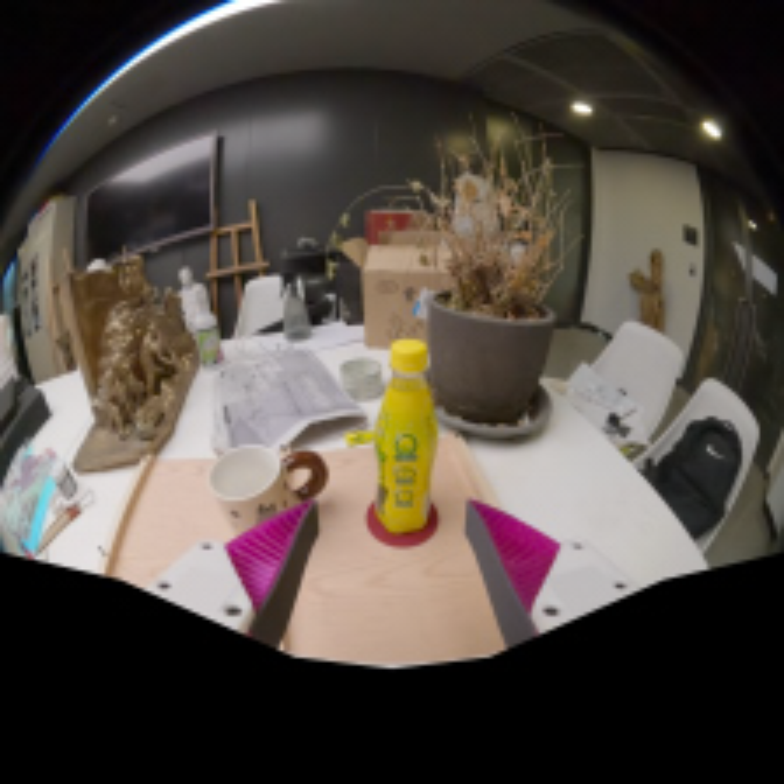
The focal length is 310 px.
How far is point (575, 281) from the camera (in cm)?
320.5
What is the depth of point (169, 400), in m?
0.518
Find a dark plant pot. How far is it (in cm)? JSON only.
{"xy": [484, 369], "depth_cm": 45.3}
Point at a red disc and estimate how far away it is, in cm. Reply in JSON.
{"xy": [397, 540], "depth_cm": 33.2}
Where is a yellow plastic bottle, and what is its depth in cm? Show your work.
Location: (407, 428)
Edge pixels: (376, 437), (435, 437)
Apparent size = 435 − 376 = 59 px
Real size ≈ 5.4 cm
Distance from the camera = focal length × real size ÷ apparent size = 310 × 5.4 ÷ 59 = 28.4 cm
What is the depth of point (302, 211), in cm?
198.7
